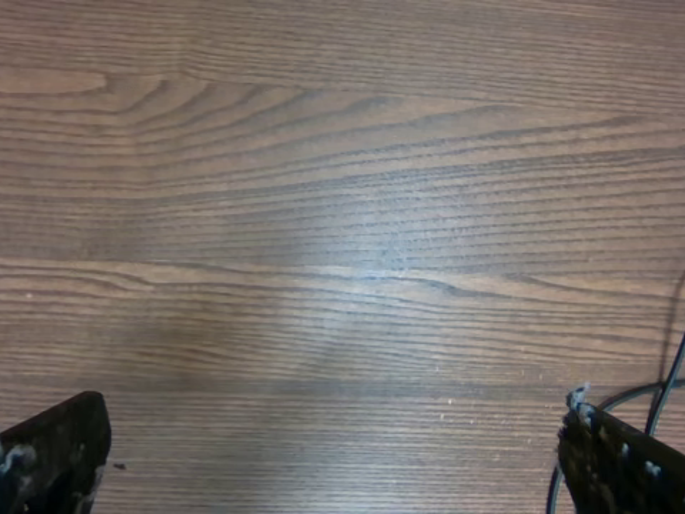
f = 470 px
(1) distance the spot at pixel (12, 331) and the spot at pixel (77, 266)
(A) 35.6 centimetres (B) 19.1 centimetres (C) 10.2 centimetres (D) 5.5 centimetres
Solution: D
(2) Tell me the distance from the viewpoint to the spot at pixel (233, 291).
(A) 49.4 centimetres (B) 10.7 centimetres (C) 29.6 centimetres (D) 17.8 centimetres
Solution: C
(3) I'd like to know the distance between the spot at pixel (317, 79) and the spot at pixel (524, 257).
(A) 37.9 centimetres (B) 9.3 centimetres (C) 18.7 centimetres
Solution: C
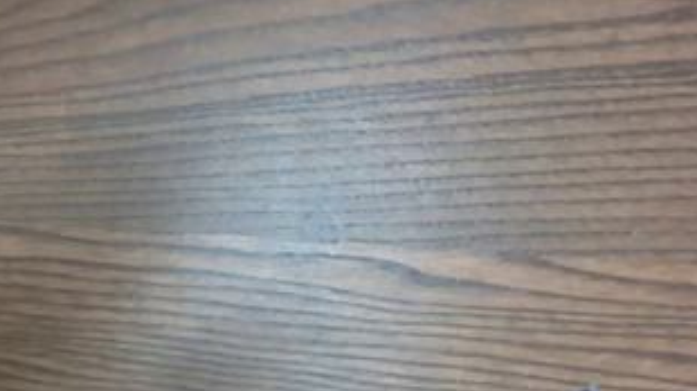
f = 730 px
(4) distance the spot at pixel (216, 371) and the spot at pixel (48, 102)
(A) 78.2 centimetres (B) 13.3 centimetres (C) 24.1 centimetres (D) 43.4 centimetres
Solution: B
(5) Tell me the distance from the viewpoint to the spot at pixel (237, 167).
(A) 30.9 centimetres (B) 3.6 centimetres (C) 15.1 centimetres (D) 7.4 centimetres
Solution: A
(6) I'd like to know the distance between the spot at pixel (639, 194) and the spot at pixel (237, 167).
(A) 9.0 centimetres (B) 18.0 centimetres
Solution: B
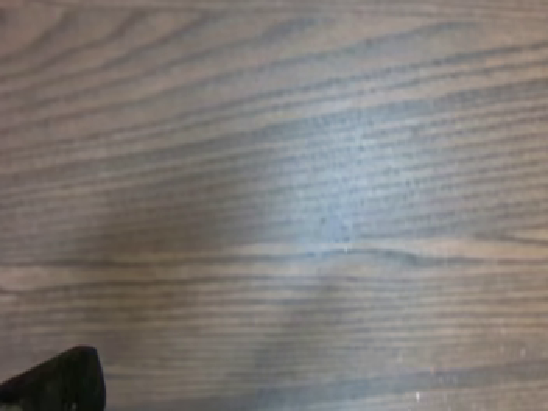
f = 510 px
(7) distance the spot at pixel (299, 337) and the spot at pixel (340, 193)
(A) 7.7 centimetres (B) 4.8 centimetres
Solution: A
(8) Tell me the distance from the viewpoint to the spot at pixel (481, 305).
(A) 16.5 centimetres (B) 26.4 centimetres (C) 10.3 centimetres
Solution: B
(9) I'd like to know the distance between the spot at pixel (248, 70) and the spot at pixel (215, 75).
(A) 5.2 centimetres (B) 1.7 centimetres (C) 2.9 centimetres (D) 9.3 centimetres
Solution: B
